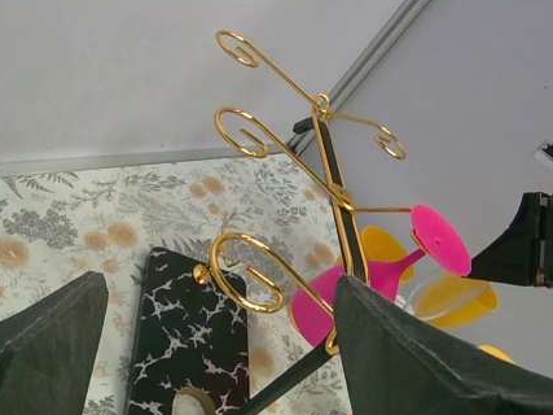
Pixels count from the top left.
**In this picture, how far from the camera is the surface at x=130, y=266 (inches)?**
24 inches

**What is the depth value of the surface at x=233, y=212 (inches)?**
31 inches

**Check: the surface at x=457, y=387 nearer than 4 inches to camera? (Y/N)**
Y

**what depth is the surface at x=97, y=337 at
Report lengths in inches.**
5 inches

**Okay, the surface at x=365, y=83 versus the surface at x=216, y=350: which one's closer to the camera?**
The surface at x=216, y=350

**How far does the surface at x=184, y=411 lie from the point of view of this shot (inches)?**
20 inches

**Distance from the surface at x=457, y=387 to the surface at x=365, y=83 (inches)?**
38 inches

